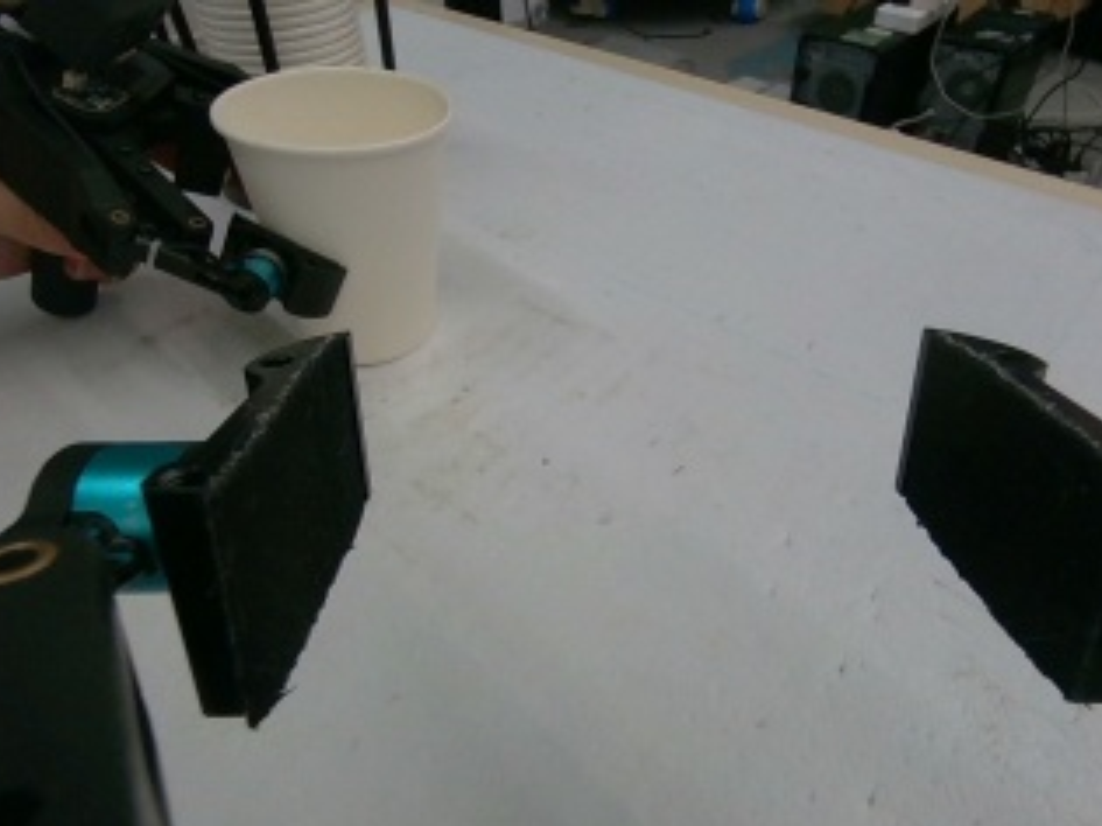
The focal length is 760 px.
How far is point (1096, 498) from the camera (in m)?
0.074
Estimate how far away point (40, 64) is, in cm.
24.3
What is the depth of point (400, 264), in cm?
27.2
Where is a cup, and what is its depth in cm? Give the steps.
Pixel: (341, 211)
Endpoints: (306, 67), (433, 321)
Apparent size = √((433 − 306)² + (321 − 67)²) = 284 px
True size ≈ 10.2 cm
Depth = focal length × true size ÷ apparent size = 760 × 10.2 ÷ 284 = 27.3 cm
